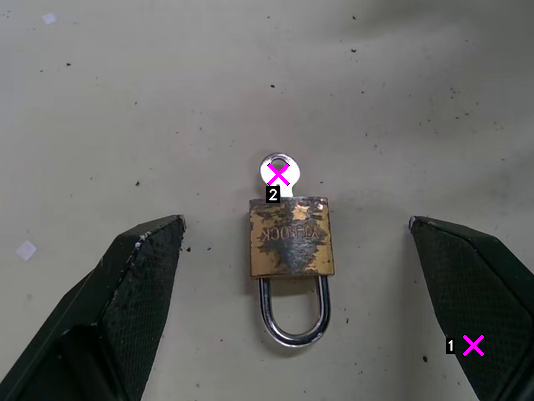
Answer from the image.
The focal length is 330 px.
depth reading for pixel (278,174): 107 millimetres
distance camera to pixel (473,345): 72 millimetres
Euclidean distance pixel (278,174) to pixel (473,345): 68 millimetres
